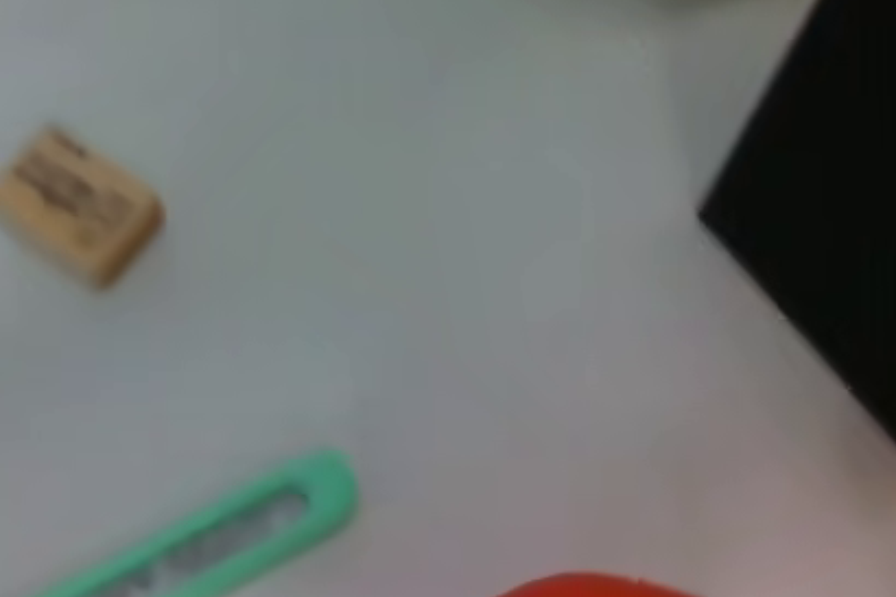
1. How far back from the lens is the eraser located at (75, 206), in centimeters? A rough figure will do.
It's about 29 centimeters away.
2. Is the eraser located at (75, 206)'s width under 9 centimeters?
yes
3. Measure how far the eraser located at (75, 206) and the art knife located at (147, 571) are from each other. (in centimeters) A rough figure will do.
8 centimeters or so.
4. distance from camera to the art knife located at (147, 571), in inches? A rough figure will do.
It's about 10 inches away.
